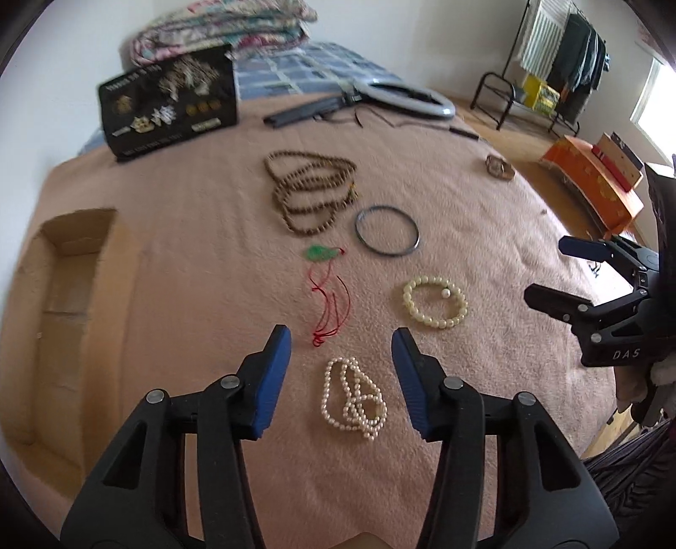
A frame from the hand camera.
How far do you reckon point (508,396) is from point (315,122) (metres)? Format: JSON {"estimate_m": 0.468}
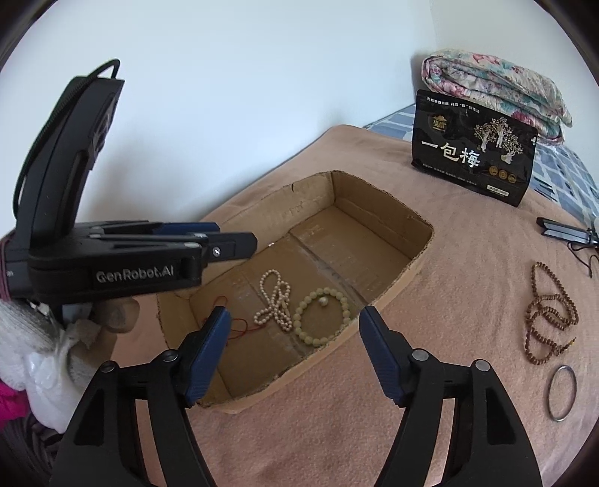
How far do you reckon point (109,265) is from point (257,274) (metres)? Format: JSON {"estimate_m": 0.209}
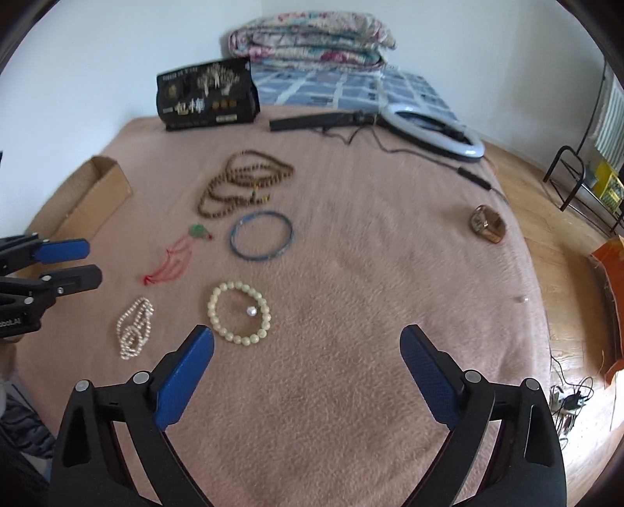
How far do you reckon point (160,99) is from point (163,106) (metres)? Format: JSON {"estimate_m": 0.023}
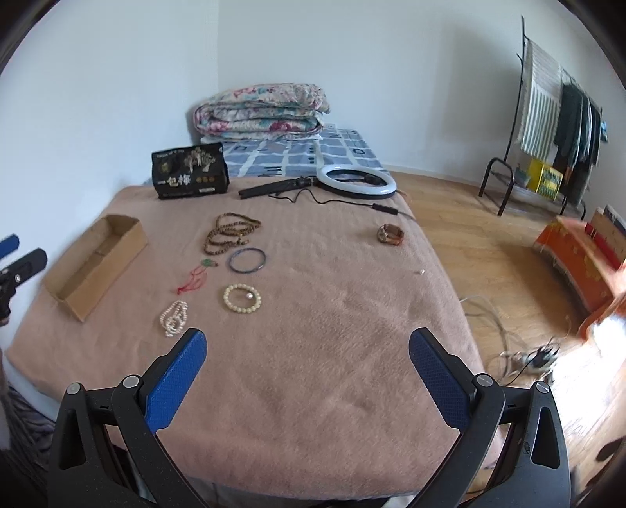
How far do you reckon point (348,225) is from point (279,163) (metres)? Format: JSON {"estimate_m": 0.506}
